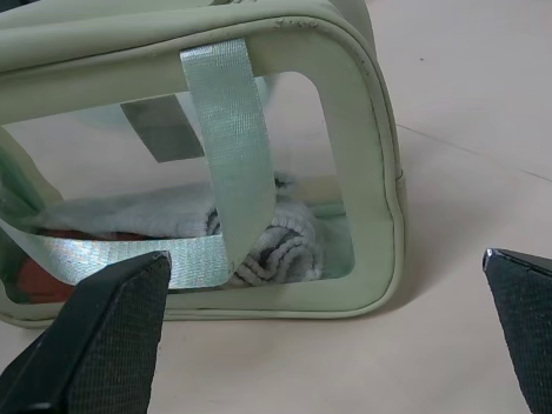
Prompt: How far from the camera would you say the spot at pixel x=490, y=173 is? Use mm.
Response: About 287 millimetres.

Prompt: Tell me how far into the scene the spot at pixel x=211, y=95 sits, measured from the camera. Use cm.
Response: About 16.3 centimetres.

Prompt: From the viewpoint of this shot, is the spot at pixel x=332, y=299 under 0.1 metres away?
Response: No.

